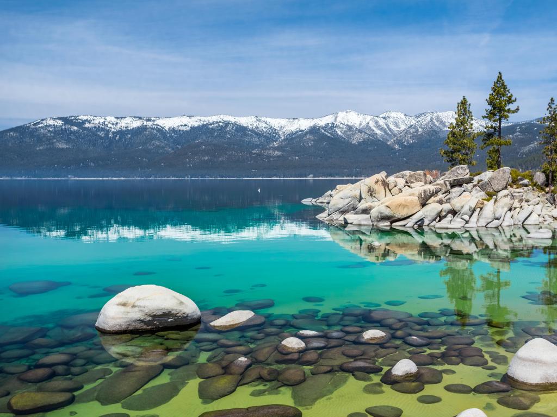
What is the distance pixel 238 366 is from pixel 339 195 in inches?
1930

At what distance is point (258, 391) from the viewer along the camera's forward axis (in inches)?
444

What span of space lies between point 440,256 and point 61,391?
2660 centimetres

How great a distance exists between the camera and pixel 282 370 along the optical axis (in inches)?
489

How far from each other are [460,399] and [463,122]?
71.5 metres

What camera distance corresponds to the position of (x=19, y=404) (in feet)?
34.9

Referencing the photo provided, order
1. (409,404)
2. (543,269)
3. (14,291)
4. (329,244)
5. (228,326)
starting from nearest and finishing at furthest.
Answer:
(409,404) < (228,326) < (14,291) < (543,269) < (329,244)

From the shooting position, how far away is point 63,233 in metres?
44.8

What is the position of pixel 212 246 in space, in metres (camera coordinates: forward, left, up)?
(36.50, 5.31, -3.11)

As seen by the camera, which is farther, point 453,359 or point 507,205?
point 507,205

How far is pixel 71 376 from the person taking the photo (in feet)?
40.0

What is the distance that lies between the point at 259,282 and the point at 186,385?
12563mm

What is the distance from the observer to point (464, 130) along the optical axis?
7412cm

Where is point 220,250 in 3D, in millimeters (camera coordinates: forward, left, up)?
(34906, 4487, -3223)

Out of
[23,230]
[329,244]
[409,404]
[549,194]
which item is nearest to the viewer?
[409,404]

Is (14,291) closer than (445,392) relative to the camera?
No

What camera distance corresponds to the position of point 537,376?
443 inches

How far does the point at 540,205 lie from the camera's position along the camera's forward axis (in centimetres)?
5194

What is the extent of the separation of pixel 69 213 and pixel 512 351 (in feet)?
217

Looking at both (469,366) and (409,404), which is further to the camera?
(469,366)

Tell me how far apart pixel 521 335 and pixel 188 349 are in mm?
10987

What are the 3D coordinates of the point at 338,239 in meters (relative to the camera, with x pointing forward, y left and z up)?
(40.53, -5.41, -2.76)

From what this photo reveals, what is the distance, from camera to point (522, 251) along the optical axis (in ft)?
108
